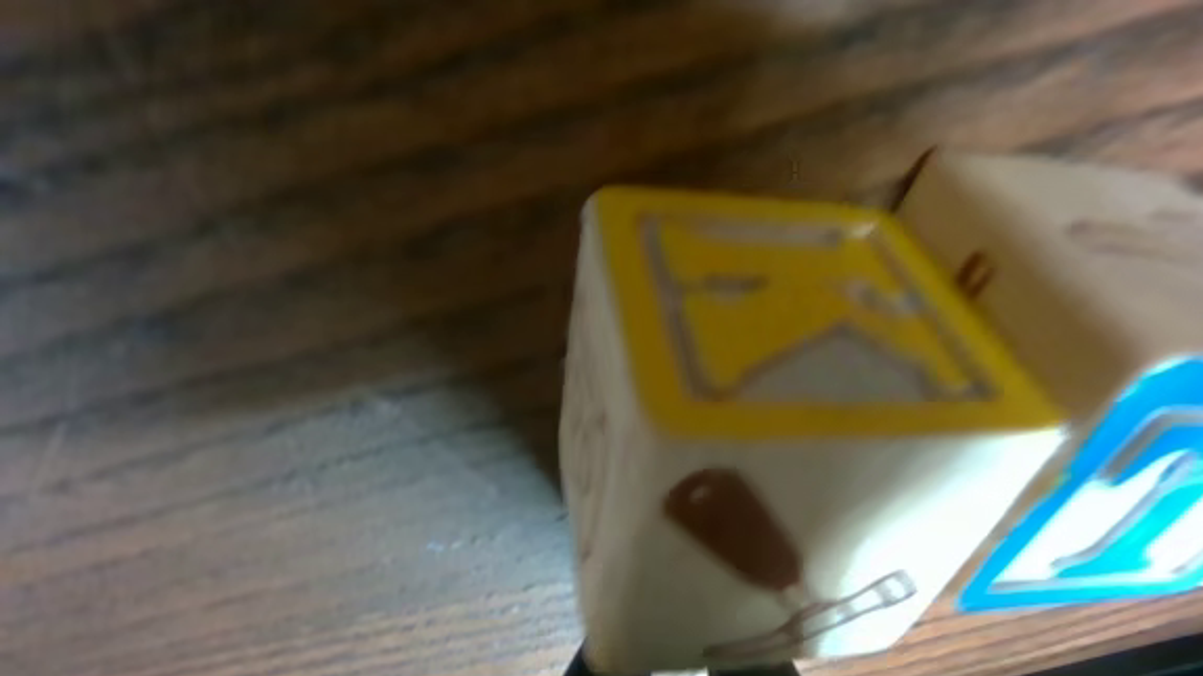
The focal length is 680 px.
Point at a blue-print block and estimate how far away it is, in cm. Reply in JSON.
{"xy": [1141, 492], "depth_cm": 5.2}
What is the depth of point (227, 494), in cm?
7.5
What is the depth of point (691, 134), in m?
0.056
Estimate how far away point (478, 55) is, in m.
0.049
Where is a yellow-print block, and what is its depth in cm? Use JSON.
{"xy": [775, 419], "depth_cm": 4.2}
